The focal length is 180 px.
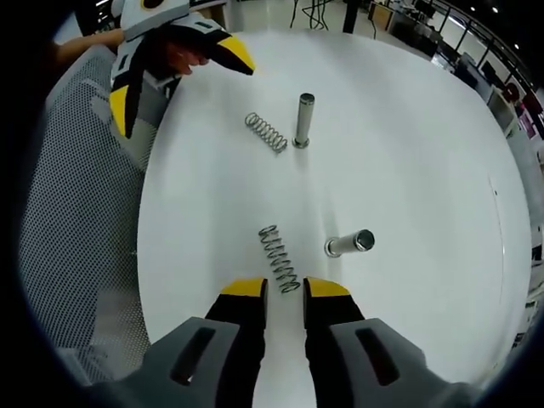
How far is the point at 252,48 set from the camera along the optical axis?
252 millimetres

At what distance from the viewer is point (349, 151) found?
165 mm

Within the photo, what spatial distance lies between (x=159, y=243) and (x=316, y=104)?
0.225 meters

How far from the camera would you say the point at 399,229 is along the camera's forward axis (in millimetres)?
138

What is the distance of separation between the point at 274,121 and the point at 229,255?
140mm

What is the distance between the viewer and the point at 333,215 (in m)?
0.144

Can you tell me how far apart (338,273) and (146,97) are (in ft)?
1.061

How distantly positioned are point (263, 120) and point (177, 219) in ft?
0.431

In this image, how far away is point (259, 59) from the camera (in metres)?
0.233

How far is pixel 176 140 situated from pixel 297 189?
0.149 m

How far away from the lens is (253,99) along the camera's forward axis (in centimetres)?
19.2

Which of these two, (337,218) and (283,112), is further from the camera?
(283,112)

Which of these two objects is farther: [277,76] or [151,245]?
[277,76]

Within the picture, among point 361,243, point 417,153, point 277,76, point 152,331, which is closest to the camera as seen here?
point 361,243

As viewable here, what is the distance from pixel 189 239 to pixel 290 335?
114mm

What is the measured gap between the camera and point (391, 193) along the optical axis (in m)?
0.149

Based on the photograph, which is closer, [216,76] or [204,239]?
[204,239]

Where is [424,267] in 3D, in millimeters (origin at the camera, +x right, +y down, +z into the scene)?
(143, 64, 123)

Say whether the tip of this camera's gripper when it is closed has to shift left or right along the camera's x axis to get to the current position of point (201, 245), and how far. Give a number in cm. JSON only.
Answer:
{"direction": "left", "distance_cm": 6.8}

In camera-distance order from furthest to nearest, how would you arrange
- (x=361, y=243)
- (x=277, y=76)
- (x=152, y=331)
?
(x=277, y=76) > (x=152, y=331) > (x=361, y=243)

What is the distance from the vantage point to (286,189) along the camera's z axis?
152mm

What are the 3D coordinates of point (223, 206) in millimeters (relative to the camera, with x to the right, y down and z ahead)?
(-47, 5, 148)

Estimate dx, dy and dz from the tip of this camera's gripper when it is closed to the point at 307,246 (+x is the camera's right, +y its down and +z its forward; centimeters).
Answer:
(1.9, -2.7, 1.0)

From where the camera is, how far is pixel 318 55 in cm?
23.8

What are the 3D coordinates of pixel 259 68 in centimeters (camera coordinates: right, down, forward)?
(-2.8, -20.4, 22.1)

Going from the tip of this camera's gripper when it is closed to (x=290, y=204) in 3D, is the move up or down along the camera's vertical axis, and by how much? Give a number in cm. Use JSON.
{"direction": "up", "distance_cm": 5.9}

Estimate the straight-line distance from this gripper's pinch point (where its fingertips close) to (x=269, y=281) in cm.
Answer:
1.0
